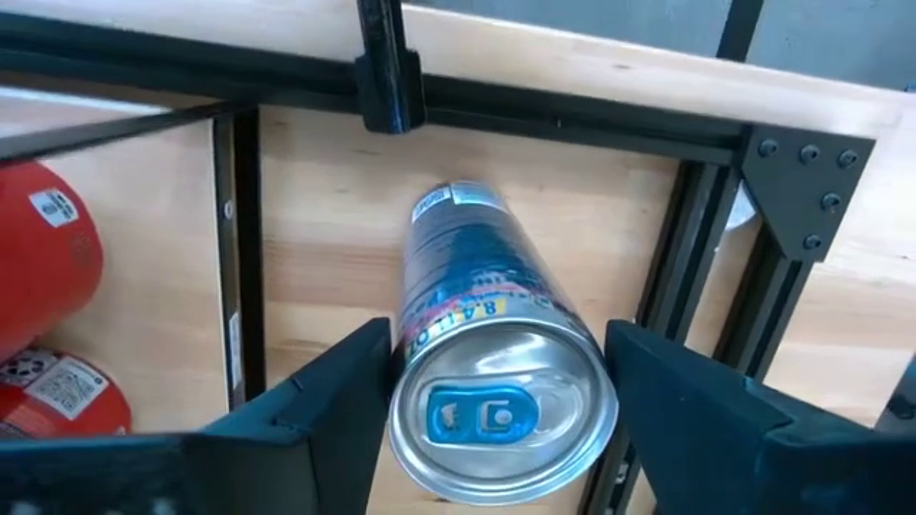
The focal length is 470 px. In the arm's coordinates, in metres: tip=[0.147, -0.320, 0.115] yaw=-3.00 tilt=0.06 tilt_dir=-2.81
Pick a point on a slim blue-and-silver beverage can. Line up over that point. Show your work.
Slim blue-and-silver beverage can: at (493, 379)
Spot straight below the gripper: (511, 338)
Gap right in the picture ~ -0.006 m
Gap up in the picture ~ -0.002 m
Picture right, in the arm's axes = (cos(yaw), sin(yaw)) = (cos(-3.00), sin(-3.00)) = (-0.990, -0.141)
Picture up, in the arm's axes = (-sin(yaw), cos(yaw)) = (0.141, -0.990)
Move = gap right * picture right + gap up * picture up = -0.006 * (-0.990, -0.141) + (-0.002) * (0.141, -0.990) = (0.006, 0.003) m
New position = tip + move = (0.147, -0.320) + (0.006, 0.003) = (0.153, -0.317) m
Length of the move = sqrt(0.006**2 + 0.003**2) = 0.007 m
Lined up before the move (within 0.02 m)? 0.007 < 0.02, so yes
